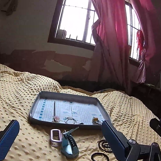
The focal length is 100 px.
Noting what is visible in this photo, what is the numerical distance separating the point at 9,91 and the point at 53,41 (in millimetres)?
999

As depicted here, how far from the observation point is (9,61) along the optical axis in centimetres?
118.0

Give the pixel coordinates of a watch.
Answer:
[70,146]

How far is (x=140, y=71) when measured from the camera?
137.2 centimetres

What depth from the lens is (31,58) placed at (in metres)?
1.230

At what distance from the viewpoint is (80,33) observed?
1.383 m

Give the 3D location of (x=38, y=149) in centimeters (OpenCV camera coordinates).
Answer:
(-10.5, 18.3, 19.4)

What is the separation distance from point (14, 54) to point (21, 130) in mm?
1342

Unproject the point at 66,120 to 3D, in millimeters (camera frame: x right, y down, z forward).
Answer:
(-54, 168, 384)

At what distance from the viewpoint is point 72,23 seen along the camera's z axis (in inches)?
52.64

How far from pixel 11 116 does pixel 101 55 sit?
48.79 inches

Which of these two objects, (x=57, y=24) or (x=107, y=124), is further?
(x=57, y=24)

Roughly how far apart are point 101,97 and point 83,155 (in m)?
0.486

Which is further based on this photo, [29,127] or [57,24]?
[57,24]

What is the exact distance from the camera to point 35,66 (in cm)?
125.8

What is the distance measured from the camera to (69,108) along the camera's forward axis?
48.5cm

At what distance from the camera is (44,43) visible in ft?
4.005

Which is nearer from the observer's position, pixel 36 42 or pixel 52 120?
pixel 52 120
